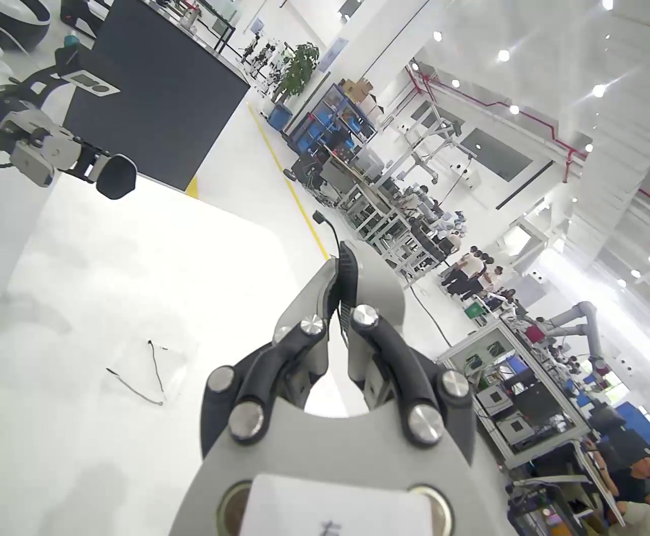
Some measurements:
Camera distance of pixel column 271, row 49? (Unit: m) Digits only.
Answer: 5.177
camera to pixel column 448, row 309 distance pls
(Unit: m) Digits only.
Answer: 5.381
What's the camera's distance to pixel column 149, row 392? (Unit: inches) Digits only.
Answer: 12.9
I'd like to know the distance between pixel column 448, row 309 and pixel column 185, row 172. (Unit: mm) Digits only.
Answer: 5557
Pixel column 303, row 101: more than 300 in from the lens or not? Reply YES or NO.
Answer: NO
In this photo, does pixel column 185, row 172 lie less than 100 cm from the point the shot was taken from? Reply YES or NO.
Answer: NO
